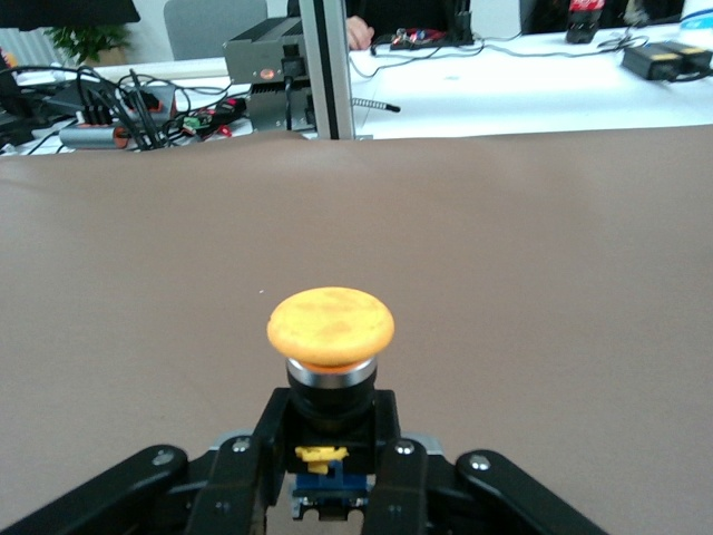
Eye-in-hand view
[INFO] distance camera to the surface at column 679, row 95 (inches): 23
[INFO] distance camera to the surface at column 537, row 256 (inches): 12
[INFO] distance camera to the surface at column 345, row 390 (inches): 5
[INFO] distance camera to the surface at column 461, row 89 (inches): 28
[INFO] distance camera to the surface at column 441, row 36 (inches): 40
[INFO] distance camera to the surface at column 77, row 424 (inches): 9
